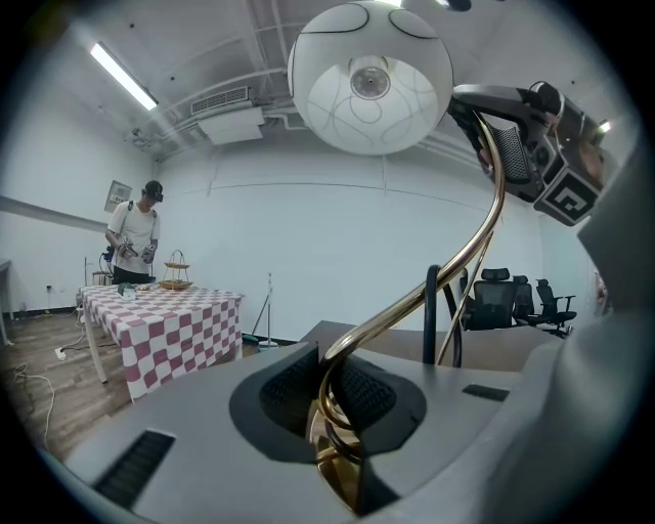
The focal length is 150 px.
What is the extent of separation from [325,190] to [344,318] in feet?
5.350

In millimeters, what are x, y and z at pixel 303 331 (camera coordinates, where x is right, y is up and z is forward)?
(-295, -875, 1809)

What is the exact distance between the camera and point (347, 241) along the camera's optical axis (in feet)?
6.078

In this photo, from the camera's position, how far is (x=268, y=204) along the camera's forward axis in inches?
73.98

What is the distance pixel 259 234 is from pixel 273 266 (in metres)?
0.453

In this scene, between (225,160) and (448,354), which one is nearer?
(448,354)

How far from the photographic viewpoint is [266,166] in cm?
190.7

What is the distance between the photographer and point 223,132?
1.530 meters

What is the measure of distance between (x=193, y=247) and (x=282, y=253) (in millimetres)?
1427

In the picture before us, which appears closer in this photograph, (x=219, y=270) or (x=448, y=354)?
(x=448, y=354)

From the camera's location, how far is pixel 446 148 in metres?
1.480

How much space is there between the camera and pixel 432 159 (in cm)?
190.4

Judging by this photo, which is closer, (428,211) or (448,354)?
(448,354)

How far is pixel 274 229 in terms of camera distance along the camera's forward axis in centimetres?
186.3

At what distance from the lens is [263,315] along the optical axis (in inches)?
70.86

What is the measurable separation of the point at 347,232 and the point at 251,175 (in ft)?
5.211

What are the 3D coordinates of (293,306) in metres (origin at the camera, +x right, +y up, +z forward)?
(-0.416, -0.560, 1.823)
